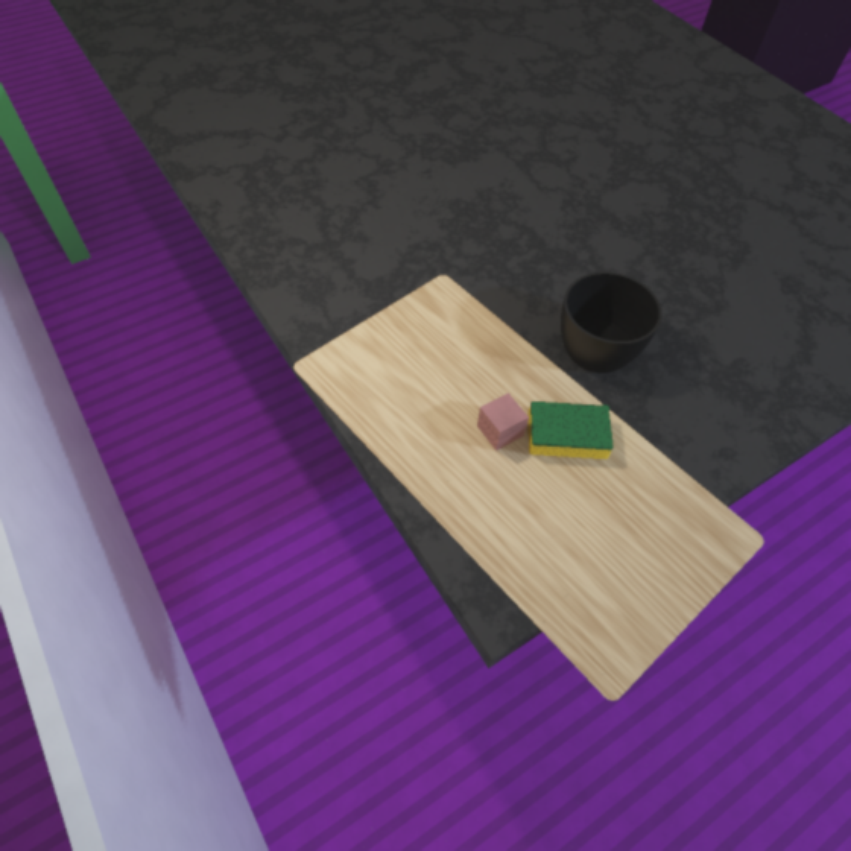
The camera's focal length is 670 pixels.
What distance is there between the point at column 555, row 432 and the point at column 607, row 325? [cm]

21.2

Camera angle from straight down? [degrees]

33

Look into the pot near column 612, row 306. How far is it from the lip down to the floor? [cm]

7.2

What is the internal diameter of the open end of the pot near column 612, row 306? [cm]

11.5

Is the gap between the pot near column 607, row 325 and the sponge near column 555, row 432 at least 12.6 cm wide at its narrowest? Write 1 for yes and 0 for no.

0

